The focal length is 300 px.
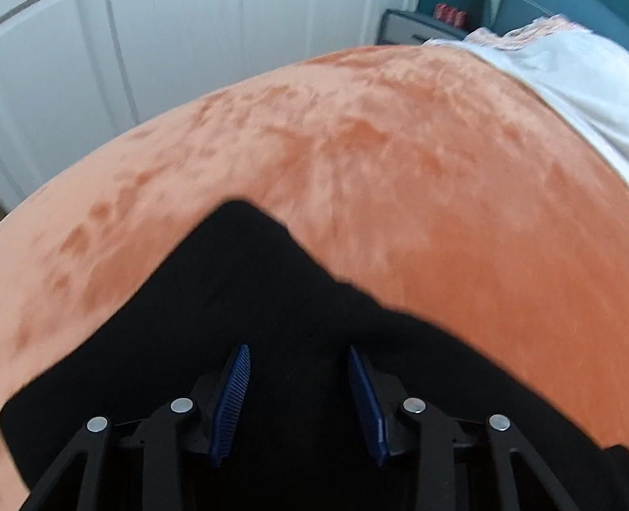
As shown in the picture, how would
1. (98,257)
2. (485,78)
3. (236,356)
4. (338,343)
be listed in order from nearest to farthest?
(236,356) → (338,343) → (98,257) → (485,78)

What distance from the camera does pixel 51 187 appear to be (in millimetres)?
166

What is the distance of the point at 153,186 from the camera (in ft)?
0.561

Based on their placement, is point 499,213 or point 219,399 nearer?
point 219,399

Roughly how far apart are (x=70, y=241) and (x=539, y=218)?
0.378 m

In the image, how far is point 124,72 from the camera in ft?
1.816

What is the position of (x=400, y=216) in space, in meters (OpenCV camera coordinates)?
(0.055, -0.025, 0.184)

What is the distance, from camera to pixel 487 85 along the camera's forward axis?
0.432 metres

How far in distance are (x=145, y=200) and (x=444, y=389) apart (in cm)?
19.6

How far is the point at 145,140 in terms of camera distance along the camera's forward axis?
0.200m

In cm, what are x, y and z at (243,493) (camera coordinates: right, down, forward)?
(-2.4, 8.5, 7.7)

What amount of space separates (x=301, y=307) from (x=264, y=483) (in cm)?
7.1

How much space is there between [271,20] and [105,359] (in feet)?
3.626

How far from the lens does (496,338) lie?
0.146 meters

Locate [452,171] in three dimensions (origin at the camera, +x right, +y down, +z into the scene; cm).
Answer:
(11.7, -7.2, 22.5)

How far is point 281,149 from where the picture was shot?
20.4 centimetres

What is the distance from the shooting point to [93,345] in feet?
0.320

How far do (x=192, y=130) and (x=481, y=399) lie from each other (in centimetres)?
26.2

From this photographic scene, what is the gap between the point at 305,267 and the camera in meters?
0.130

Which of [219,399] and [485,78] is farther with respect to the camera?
[485,78]

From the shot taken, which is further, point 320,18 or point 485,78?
point 320,18

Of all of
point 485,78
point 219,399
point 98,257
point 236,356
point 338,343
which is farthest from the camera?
point 485,78
